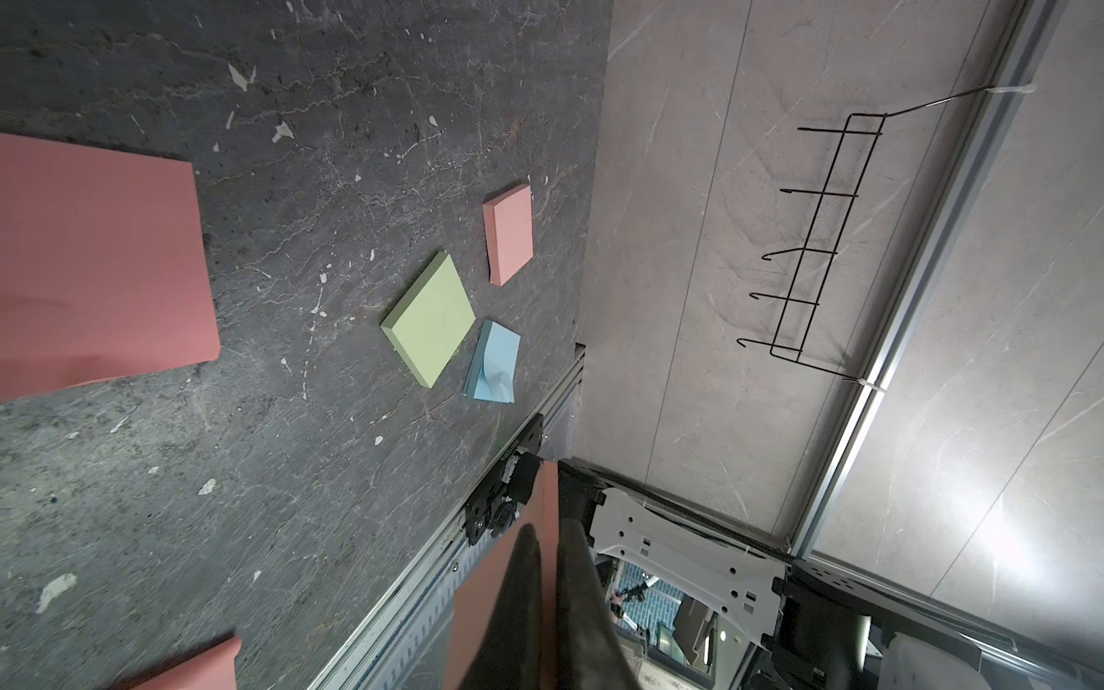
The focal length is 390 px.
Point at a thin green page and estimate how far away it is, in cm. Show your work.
Pixel: (427, 324)
Edge pixels: (403, 359), (462, 285)
Span in pixels = sqrt((462 - 403)**2 + (359 - 285)**2) = 95 px
True span ~ 7.9 cm
Distance = focal length * true span / span in pixels = 390 * 7.9 / 95 = 32.4 cm
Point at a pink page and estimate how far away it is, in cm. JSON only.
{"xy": [105, 286], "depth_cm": 13.8}
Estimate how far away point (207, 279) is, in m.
0.162
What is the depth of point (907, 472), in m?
0.628
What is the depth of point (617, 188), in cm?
67.6
